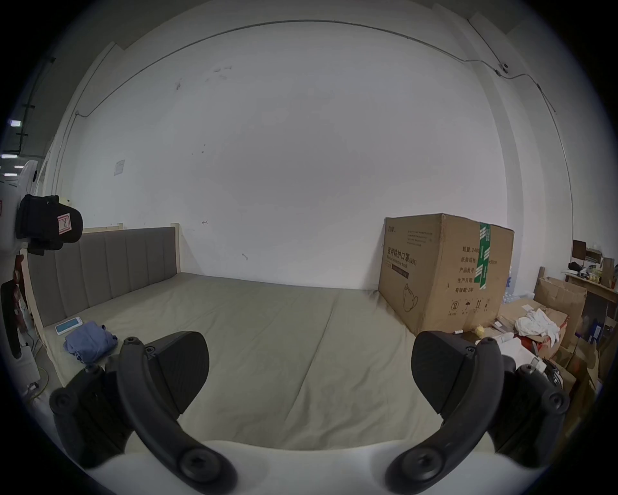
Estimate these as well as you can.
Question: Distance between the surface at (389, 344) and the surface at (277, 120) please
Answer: Roughly 145.4 centimeters.

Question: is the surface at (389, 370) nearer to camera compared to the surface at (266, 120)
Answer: Yes.

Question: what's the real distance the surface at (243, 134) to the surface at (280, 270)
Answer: Roughly 101.5 centimeters.

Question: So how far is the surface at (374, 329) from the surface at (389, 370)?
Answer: Roughly 24.5 centimeters.

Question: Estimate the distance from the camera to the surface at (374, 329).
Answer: Roughly 67.8 centimeters.

